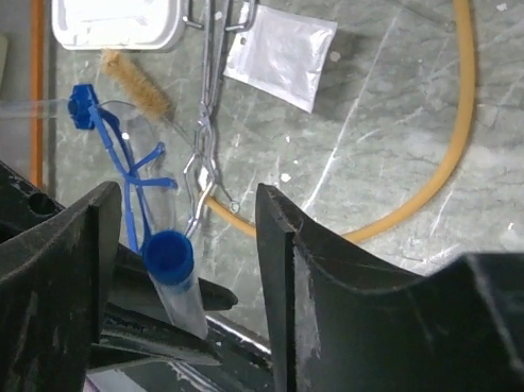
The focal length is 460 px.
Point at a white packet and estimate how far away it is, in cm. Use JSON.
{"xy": [277, 52], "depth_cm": 32.7}
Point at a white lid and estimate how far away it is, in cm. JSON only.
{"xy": [123, 14], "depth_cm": 44.3}
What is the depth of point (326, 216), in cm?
32.0
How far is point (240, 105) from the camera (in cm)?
36.9
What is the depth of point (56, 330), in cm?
8.6
